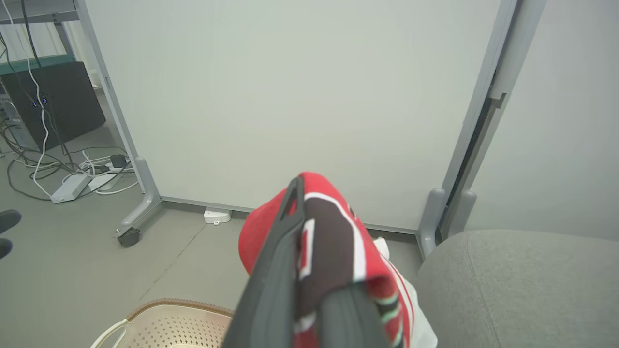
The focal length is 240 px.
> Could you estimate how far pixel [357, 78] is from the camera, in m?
0.537
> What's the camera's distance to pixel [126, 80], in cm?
65.7
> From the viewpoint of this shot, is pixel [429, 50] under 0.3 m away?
no
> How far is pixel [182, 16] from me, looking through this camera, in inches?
21.3
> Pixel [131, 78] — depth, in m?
0.649
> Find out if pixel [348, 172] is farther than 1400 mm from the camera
no
